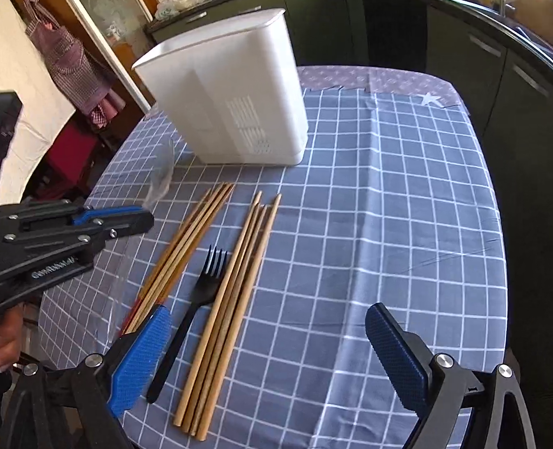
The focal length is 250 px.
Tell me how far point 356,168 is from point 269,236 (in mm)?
115

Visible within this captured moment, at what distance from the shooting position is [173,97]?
0.212 metres

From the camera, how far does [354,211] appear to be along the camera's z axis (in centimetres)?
22.6

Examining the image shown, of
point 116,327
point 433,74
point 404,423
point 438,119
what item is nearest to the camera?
point 404,423

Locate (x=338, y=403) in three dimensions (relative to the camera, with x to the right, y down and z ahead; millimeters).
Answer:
(48, 132, 149)

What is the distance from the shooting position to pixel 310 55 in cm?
152.0

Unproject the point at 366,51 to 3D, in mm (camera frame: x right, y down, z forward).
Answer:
(596, -1134, 1292)

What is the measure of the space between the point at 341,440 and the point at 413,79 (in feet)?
1.544

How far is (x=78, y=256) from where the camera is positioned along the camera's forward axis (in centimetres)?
10.8

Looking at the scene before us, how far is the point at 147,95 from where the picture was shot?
1.154 m

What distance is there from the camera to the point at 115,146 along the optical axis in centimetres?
137.1

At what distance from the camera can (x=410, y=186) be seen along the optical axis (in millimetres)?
227

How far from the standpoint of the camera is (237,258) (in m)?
0.228

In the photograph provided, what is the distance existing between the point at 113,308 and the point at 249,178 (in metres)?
0.219

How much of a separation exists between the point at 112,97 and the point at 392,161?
139.7 cm

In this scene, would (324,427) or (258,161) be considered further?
(258,161)

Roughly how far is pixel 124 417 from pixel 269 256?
0.231 meters

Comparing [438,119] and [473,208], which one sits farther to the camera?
[438,119]

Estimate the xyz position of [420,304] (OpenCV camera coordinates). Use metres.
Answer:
(0.116, 0.062, 0.172)

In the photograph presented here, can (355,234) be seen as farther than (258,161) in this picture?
No

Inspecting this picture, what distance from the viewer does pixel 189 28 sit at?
121.2 cm

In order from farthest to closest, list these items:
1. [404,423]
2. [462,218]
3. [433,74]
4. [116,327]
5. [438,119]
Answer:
1. [433,74]
2. [438,119]
3. [116,327]
4. [462,218]
5. [404,423]

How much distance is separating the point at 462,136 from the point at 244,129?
0.266 m
